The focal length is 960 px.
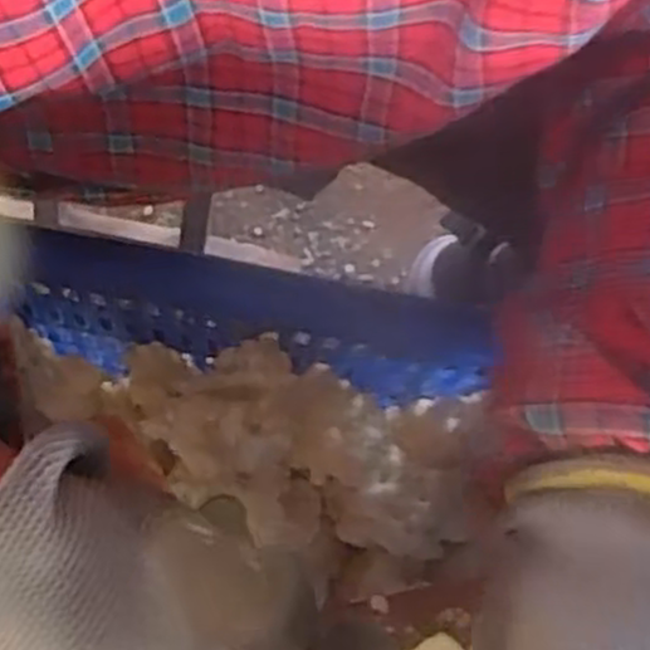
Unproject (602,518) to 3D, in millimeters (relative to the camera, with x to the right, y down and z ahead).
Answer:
(62, 44, 229)

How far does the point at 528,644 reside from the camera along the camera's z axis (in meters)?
0.22

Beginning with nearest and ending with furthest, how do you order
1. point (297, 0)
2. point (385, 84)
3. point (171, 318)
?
point (297, 0)
point (385, 84)
point (171, 318)

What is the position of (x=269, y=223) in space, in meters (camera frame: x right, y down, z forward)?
(-0.048, -0.084, 0.800)

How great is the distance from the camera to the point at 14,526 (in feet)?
0.68

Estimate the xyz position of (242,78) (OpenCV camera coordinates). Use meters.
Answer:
(-0.026, -0.076, 0.299)

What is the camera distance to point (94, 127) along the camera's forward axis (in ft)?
1.05

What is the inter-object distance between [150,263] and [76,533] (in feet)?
1.07

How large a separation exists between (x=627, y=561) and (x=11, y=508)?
13.6 centimetres

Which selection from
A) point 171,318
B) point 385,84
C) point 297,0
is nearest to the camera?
point 297,0

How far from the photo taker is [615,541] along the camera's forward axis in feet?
0.73

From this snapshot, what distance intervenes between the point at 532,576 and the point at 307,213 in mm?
598

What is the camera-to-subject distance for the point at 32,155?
0.33 metres

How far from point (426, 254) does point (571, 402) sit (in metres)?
0.52

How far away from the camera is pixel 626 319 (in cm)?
25.0

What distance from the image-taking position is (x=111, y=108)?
1.030 ft

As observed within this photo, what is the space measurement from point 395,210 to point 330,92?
52.5cm

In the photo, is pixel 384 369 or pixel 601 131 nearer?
pixel 601 131

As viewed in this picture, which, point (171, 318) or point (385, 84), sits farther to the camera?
point (171, 318)

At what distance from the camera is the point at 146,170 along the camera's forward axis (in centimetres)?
33.9

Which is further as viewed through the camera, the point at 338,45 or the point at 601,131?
the point at 601,131

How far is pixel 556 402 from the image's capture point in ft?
0.77

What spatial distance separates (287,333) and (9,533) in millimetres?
322
